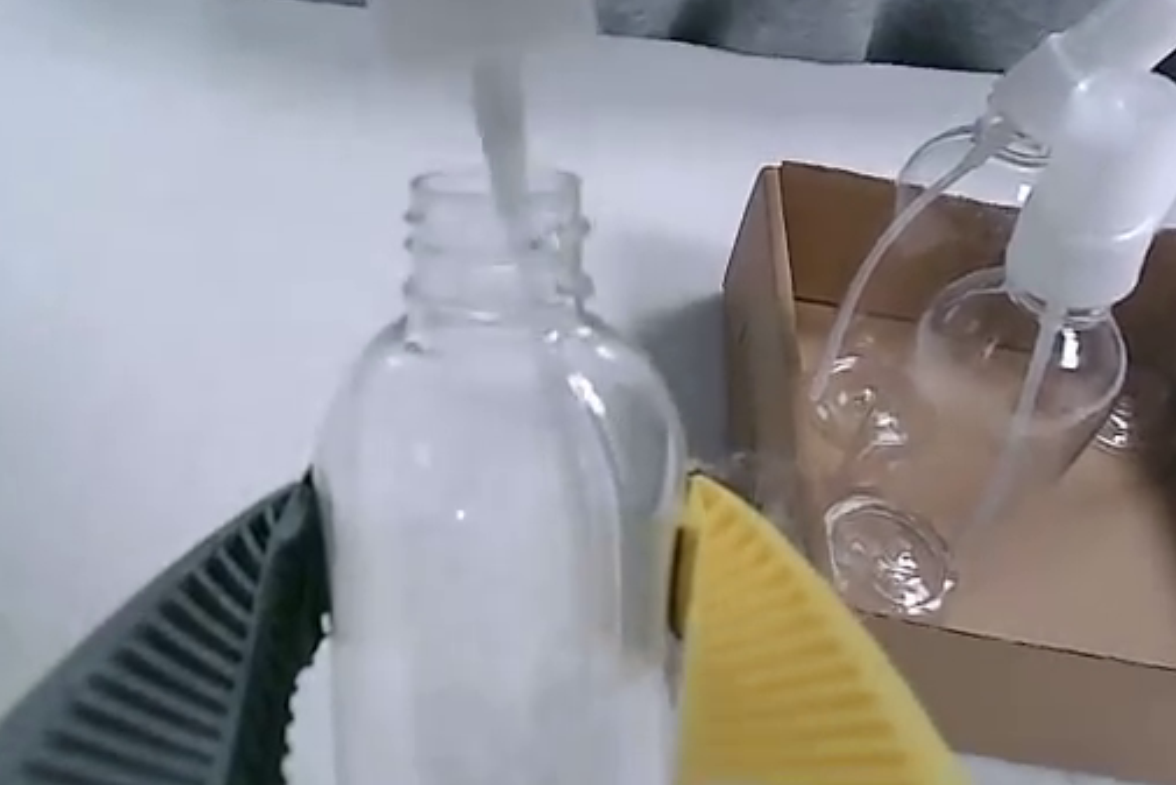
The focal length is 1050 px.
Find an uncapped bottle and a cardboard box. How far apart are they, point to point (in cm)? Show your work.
Uncapped bottle: pixel (492, 474), depth ≈ 10.8 cm
Cardboard box: pixel (958, 695), depth ≈ 22.8 cm
Gap in the image plane ≈ 12.6 cm
Depth gap = 22.8 - 10.8 = 12.0 cm
Straight-line distance = √(gap in the image plane² + depth gap²) = √(12.6² + 12.0²) = 17.4 cm
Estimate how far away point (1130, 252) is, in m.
0.200
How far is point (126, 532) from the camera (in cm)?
26.6
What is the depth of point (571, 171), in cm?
39.1
